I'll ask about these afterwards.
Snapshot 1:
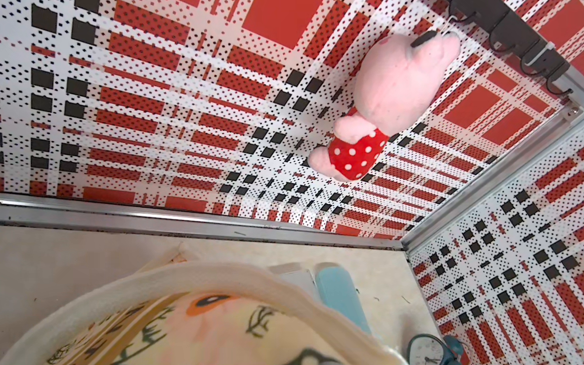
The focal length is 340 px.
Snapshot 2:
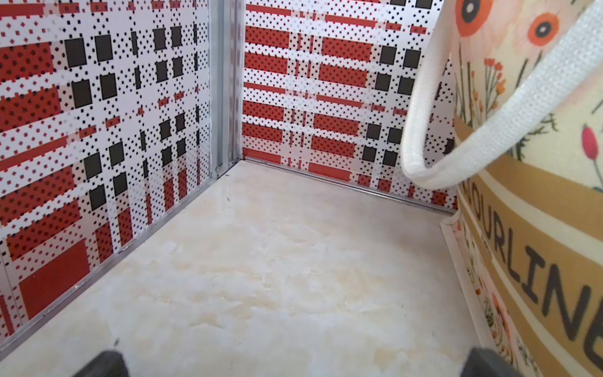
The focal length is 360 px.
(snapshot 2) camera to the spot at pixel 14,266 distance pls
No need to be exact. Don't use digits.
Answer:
Three hundred millimetres.
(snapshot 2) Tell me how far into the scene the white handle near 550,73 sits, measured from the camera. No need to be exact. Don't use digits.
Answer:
One hundred forty-four millimetres.
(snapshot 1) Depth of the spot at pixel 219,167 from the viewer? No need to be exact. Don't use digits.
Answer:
Five hundred forty-eight millimetres.
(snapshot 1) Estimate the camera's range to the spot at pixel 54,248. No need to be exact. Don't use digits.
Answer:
Four hundred thirty-one millimetres.
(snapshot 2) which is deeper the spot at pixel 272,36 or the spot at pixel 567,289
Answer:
The spot at pixel 272,36.
